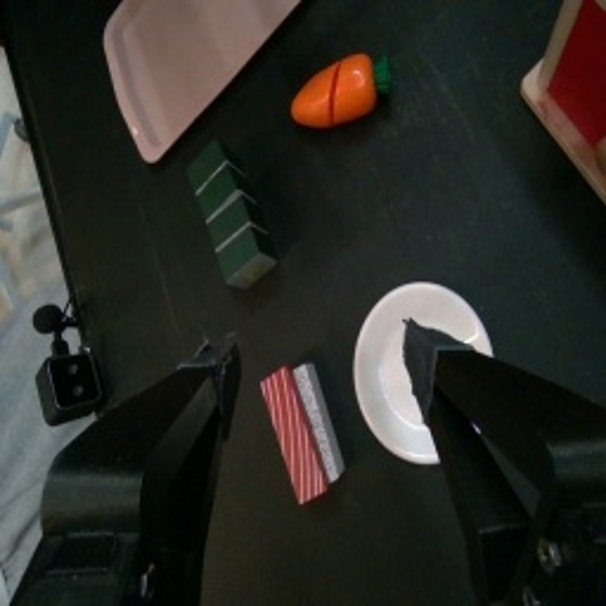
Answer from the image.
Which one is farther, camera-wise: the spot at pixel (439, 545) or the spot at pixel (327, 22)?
the spot at pixel (327, 22)
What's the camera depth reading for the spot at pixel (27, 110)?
47.7 centimeters
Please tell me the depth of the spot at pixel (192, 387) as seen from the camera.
10.2 centimeters
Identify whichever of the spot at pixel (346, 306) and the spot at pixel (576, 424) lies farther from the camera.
the spot at pixel (346, 306)
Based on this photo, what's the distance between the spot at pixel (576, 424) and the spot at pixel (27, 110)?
61.3 centimeters
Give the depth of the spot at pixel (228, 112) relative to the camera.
36.0 centimeters
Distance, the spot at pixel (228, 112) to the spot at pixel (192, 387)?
30.4 centimeters
